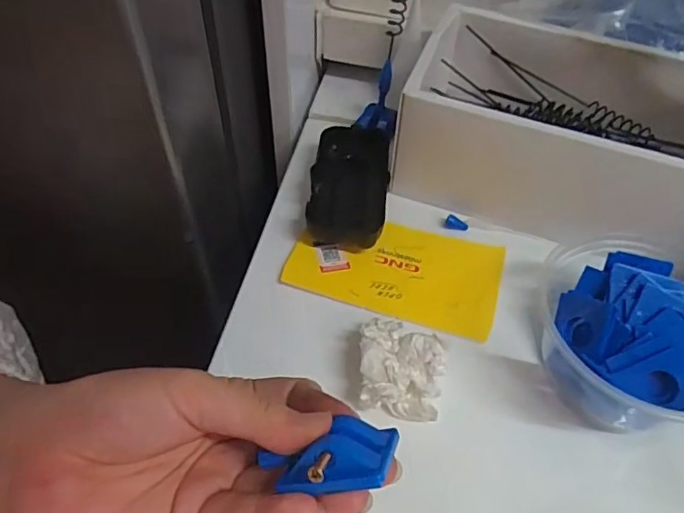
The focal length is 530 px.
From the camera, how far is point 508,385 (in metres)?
0.303

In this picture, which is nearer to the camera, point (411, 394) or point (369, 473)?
point (369, 473)

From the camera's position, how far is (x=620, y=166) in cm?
31.1

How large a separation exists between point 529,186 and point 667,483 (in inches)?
7.39

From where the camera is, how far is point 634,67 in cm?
38.3

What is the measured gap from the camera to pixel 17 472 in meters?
0.205

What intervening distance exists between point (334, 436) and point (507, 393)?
0.134 metres

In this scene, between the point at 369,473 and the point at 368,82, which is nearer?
the point at 369,473

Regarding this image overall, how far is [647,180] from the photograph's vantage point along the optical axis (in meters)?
0.310

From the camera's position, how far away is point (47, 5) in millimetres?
368

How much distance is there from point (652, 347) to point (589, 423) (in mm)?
54

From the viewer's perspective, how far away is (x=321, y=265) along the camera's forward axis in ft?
1.155

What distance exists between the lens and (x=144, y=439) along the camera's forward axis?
211mm

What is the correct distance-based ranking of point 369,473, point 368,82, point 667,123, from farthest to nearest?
point 368,82
point 667,123
point 369,473

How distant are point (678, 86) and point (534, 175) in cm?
14.6

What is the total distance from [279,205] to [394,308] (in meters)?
0.113

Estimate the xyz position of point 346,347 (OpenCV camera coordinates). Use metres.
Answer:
(0.003, 0.054, 0.318)

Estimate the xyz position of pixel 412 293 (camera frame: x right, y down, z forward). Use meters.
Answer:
(0.045, 0.024, 0.342)

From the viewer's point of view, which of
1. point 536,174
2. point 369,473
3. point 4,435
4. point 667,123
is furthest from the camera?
point 667,123

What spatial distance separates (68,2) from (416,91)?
0.237 metres

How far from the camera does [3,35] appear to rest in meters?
0.402

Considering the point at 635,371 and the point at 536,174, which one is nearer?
the point at 635,371

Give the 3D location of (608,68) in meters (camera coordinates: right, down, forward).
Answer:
(0.201, -0.142, 0.390)
